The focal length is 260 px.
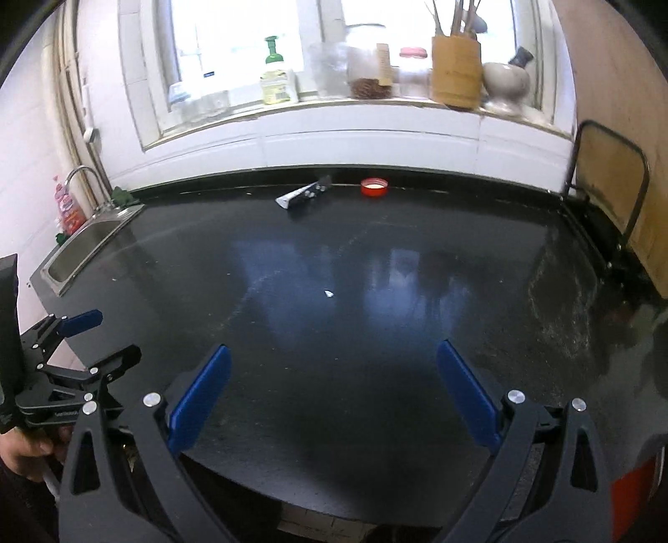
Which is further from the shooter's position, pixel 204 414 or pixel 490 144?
pixel 490 144

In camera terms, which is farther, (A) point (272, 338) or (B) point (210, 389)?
(A) point (272, 338)

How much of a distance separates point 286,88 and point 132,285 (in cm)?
48.6

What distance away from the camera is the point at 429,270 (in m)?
0.304

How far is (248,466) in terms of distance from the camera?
0.158 m

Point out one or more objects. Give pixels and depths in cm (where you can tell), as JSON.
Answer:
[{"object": "dark polished bench", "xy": [334, 313], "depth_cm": 27.0}, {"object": "steel sink", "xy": [84, 251]}, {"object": "soap bottle", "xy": [276, 79], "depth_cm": 41.2}, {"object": "utensil holder", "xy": [455, 71], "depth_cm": 29.4}]

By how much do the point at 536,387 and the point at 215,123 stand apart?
0.734 m

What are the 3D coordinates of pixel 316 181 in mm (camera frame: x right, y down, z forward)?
(-41, -196, 515)

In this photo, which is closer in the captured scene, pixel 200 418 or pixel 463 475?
pixel 200 418

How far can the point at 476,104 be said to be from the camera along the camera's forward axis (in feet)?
1.100

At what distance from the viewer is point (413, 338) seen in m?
0.238

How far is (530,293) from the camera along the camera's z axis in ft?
0.840

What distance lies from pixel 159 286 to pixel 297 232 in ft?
0.782

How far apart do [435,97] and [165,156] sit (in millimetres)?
703

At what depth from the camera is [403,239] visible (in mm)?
353

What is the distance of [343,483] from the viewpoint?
0.481 feet

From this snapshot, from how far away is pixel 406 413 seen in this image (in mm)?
185

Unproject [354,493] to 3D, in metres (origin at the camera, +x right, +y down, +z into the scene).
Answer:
(0.013, 0.164, 0.140)
